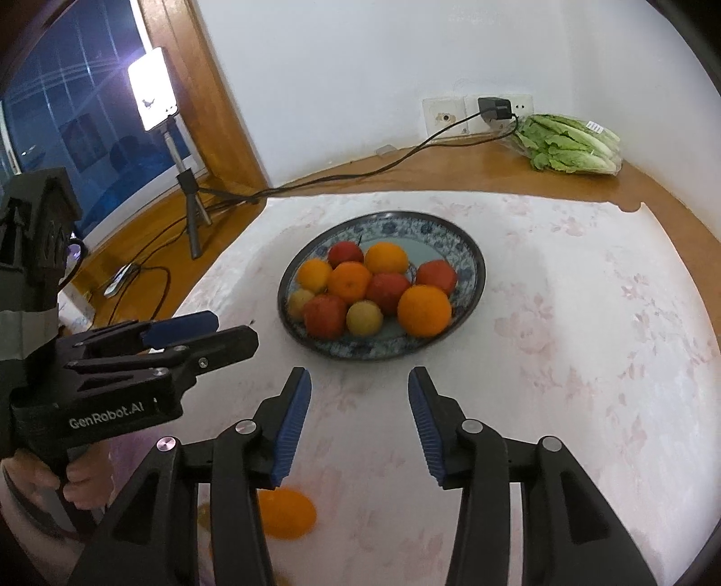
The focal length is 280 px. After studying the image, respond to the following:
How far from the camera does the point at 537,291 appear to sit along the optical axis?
0.635 feet

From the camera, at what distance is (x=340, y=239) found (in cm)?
28.5

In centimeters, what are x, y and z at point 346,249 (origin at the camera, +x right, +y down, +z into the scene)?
(-1.3, -4.7, 23.7)

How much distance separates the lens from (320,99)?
1.300ft

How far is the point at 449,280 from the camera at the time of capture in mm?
190

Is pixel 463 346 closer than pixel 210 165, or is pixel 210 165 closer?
pixel 463 346

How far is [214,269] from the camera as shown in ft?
1.107

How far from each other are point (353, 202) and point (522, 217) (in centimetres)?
22.2

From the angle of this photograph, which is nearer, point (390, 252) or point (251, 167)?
point (390, 252)

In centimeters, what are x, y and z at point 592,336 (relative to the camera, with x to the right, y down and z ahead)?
(17.2, 2.4, 15.3)

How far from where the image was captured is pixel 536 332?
172 mm

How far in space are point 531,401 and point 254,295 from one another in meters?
0.265

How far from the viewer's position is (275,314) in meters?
0.249

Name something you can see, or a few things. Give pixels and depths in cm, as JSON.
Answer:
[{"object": "plate", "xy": [473, 266], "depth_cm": 21.0}, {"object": "tabletop", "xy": [563, 315], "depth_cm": 17.3}, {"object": "loose orange", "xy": [285, 514], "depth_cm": 11.1}]

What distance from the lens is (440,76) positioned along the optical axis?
380mm

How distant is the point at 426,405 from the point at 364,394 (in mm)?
98

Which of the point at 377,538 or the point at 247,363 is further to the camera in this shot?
the point at 247,363

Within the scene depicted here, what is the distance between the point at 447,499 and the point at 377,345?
0.368 feet
